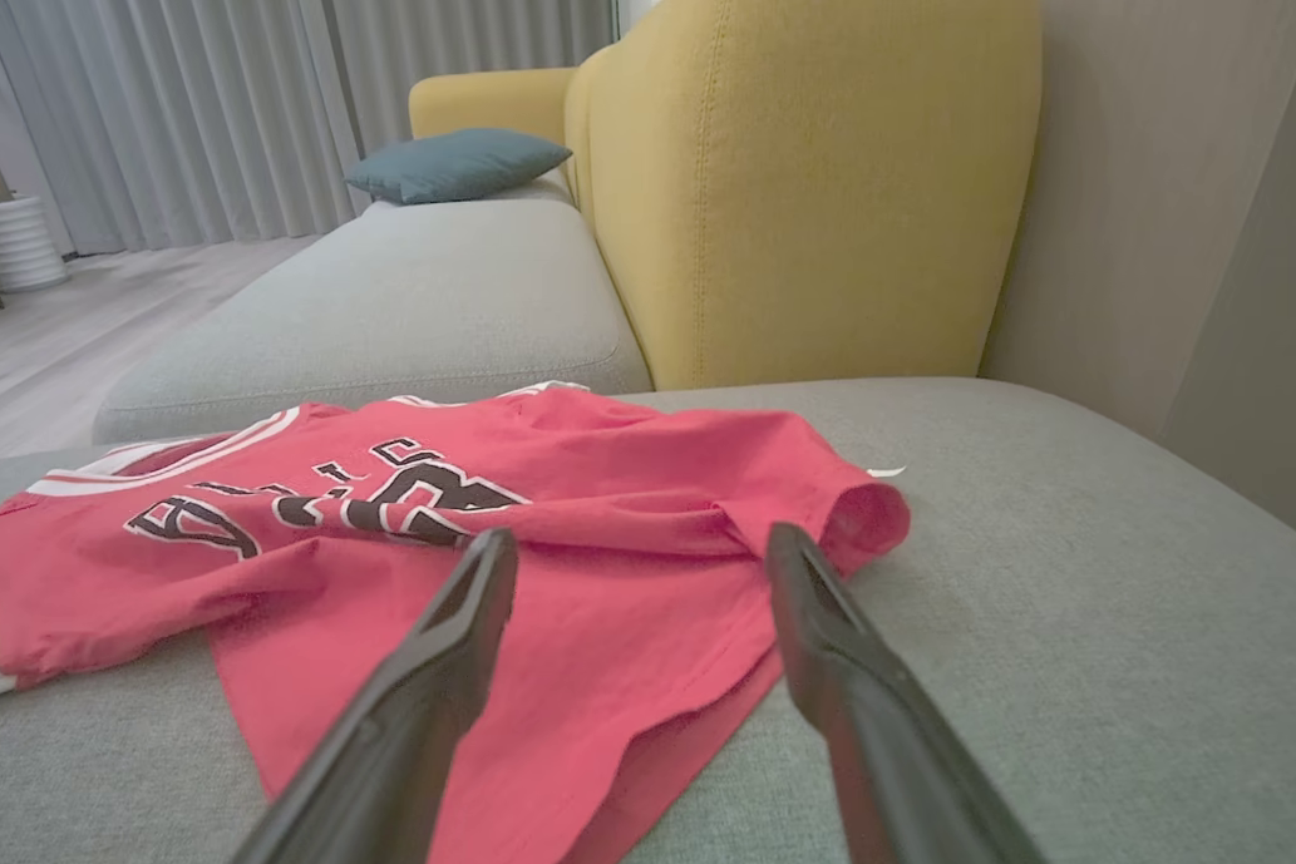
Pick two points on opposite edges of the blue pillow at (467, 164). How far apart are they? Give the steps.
Actual size ≈ 56.2 cm
Opposite edges: (356, 187), (561, 145)
Apparent size = sqrt((561 - 356)^2 + (187 - 145)^2) = 209 px
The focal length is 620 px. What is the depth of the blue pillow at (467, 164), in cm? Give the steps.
Distance = focal length * actual size / apparent size = 620 * 56.2 / 209 = 166.7 cm
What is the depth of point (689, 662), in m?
0.213
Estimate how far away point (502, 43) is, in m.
3.041
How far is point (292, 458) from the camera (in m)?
0.340
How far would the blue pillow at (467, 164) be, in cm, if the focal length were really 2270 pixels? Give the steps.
Distance = focal length * actual size / apparent size = 2270 * 56.2 / 209 = 610.4 cm
